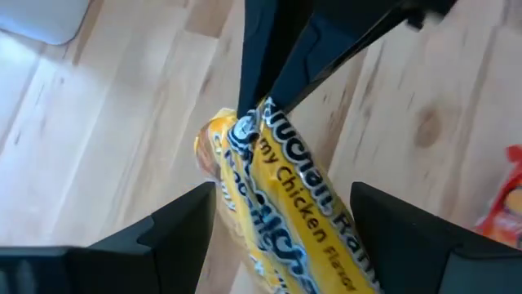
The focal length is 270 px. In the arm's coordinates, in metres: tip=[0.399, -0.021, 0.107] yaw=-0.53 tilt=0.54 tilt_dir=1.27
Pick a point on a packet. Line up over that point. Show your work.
Packet: pixel (285, 192)
Where the gripper would land: (287, 195)
Gap right in the picture ≈ -0.001 m
Gap up in the picture ≈ 0.001 m
Picture right, in the arm's axes = (cos(yaw), sin(yaw)) = (cos(-0.53), sin(-0.53)) = (0.863, -0.506)
Picture up, in the arm's axes = (-sin(yaw), cos(yaw)) = (0.506, 0.863)
Move = gap right × picture right + gap up × picture up = -0.001 × (0.863, -0.506) + 0.001 × (0.506, 0.863) = (0.000, 0.001) m
Target = tip + move = (0.399, -0.021) + (0.000, 0.001) = (0.399, -0.020) m
Length of the move = √(0.000² + 0.001²) = 0.001 m
Lined up to begin with (within 0.02 m)? 0.001 < 0.02, so yes
